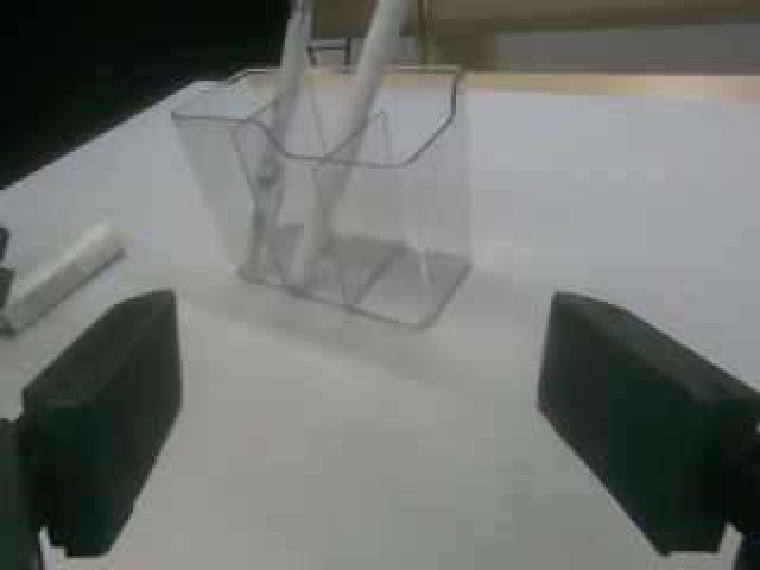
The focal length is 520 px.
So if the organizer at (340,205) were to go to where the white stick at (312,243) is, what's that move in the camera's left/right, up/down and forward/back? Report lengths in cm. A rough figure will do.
Left: 1 cm; down: 1 cm; forward: 3 cm.

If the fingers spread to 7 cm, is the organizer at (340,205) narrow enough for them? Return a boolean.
False

